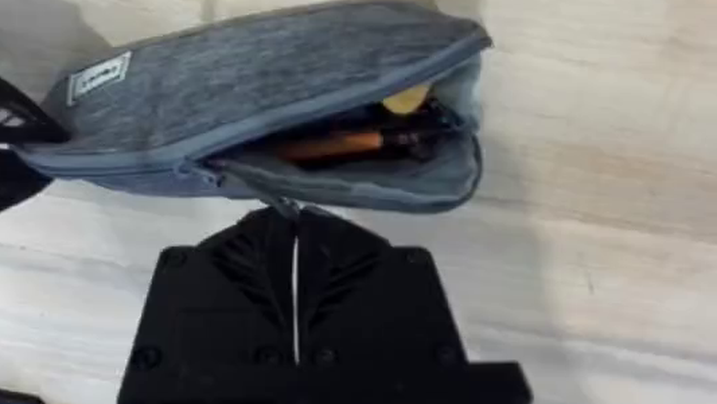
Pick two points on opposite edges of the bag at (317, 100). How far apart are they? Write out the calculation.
Actual span ≈ 21.7 cm
Opposite edges: (57, 84), (477, 111)
Span in the image = √((477 − 57)² + (111 − 84)²) = 421 px
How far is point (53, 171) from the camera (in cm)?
21.7
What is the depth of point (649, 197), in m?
0.288
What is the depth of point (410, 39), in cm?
21.5
